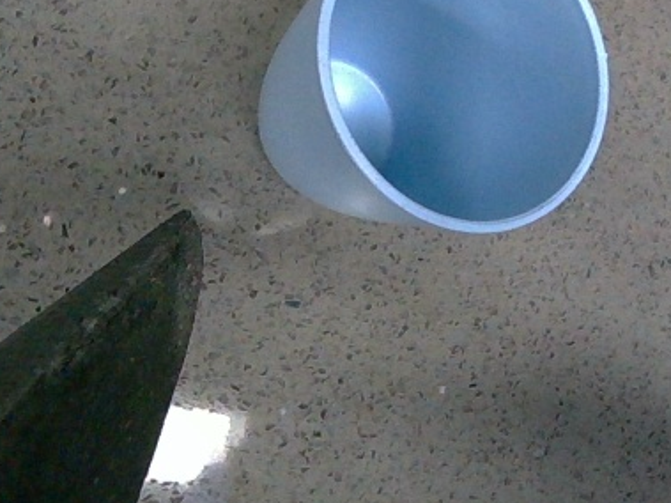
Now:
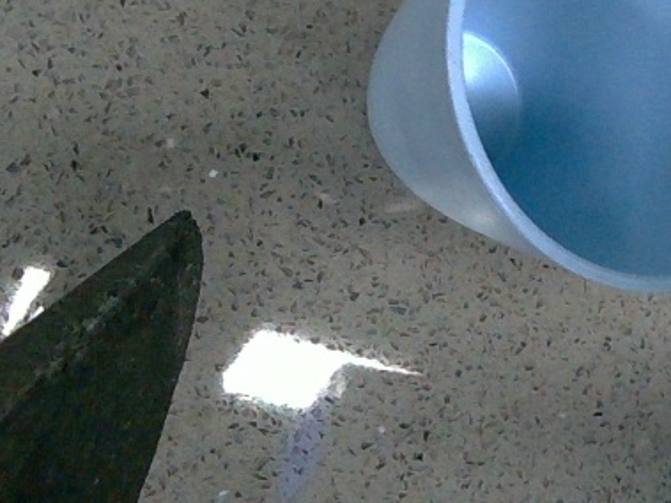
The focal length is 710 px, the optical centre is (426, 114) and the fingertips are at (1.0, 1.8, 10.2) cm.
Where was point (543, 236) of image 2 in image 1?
[411, 202]
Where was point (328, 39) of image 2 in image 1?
[222, 71]
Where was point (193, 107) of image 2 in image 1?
[102, 132]
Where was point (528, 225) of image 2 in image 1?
[398, 196]
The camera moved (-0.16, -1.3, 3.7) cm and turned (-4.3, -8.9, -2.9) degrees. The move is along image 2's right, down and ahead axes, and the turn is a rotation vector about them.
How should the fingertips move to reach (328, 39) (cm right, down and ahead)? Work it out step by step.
In image 1: (222, 71)
Lens distortion: small
With the camera's turn undone = (222, 71) rotated by (4.3, 8.9, 2.9) degrees = (340, 12)
Parallax in y = 12 - 39 = -27 px
Pixels from centre = 12 - 114 = -102 px
Depth = (focal length · move down - pixels from centre · move ahead) / parallax = (710 · (-1.3) - (-102) · 3.7) / (-27) = (-923 - (-377.4)) / (-27) = -545.6 / (-27) = 20.2 cm
Right of the camera = (x - centre x) · depth / focal length = (328 - 426) · 20.2 / 710 = -2.8 cm
Down from the camera = (y - centre y) · depth / focal length = (39 - 114) · 20.2 / 710 = -2.1 cm
Offset = (right, down, depth) - fingertips = (-2.8, -2.1, 20.2) - (1.0, 1.8, 10.2) = (-3.8, -3.9, 10.0) cm
Would closing now pinch that exact spot? no
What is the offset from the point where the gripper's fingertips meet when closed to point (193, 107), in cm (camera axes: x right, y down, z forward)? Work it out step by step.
In image 1: (102, 132)
Lens distortion: small
With the camera's turn undone = (102, 132) rotated by (4.3, 8.9, 2.9) degrees = (228, 66)
Parallax in y = 66 - 107 = -41 px
Pixels from centre = 66 - 114 = -48 px
Depth = (focal length · move down - pixels from centre · move ahead) / parallax = (710 · (-1.3) - (-48) · 3.7) / (-41) = (-923 - (-177.6)) / (-41) = -745.4 / (-41) = 18.2 cm
Right of the camera = (x - centre x) · depth / focal length = (193 - 426) · 18.2 / 710 = -6.0 cm
Down from the camera = (y - centre y) · depth / focal length = (107 - 114) · 18.2 / 710 = -0.2 cm
Offset = (right, down, depth) - fingertips = (-6.0, -0.2, 18.2) - (1.0, 1.8, 10.2) = (-7.0, -2.0, 8.0) cm
Would closing now pinch that exact spot? no
